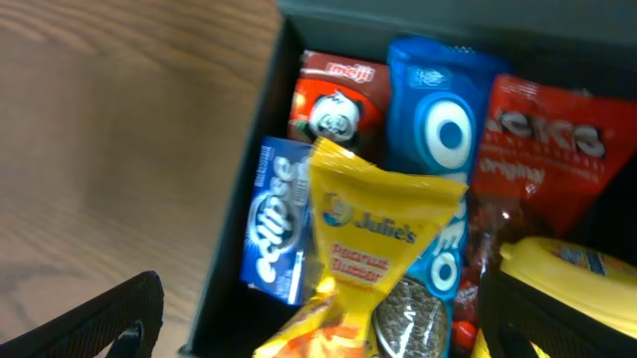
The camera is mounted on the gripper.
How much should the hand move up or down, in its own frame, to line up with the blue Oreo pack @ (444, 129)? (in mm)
up 31 mm
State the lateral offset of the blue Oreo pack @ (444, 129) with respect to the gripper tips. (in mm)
right 57 mm
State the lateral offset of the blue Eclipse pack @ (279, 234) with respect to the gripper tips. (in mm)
left 18 mm
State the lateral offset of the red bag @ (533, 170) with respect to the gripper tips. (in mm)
right 107 mm
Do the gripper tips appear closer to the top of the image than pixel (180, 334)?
yes
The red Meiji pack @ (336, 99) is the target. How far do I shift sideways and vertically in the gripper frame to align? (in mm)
right 11 mm, up 38 mm
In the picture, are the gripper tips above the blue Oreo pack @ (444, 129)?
no
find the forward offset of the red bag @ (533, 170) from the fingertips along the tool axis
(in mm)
74 mm
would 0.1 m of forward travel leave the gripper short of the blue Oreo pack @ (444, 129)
no
